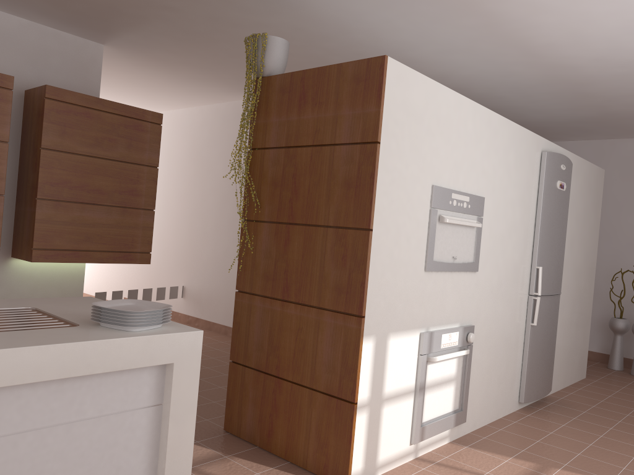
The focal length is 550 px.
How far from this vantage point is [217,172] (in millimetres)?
6033

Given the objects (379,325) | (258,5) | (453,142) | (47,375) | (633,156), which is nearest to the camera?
(47,375)

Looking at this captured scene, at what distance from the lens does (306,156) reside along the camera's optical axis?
110 inches

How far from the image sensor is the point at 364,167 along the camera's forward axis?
8.34ft

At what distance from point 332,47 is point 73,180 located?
2061 mm

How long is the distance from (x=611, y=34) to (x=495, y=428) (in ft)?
8.33

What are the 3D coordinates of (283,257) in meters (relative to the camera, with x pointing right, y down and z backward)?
(-0.18, 0.10, -2.86)

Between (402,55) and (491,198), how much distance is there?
1.29 metres

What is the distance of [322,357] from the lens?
104 inches

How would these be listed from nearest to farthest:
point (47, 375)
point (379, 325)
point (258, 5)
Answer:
1. point (47, 375)
2. point (379, 325)
3. point (258, 5)

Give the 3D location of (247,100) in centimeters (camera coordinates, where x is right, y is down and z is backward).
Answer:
(-38, -76, -303)

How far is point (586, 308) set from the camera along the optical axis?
5.10 m

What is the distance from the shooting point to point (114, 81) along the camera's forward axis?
5514 mm

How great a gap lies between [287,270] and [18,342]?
150 cm

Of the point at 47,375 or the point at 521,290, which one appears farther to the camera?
the point at 521,290

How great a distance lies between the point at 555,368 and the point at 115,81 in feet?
16.1

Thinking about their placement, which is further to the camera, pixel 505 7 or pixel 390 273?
pixel 505 7

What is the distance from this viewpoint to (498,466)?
9.69 feet

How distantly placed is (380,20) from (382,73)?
104 centimetres

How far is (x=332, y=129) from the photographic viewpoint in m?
2.69

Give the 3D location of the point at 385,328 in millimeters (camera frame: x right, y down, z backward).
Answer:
(330, 441, -2652)

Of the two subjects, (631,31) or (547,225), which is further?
(547,225)

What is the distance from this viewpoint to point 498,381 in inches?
146
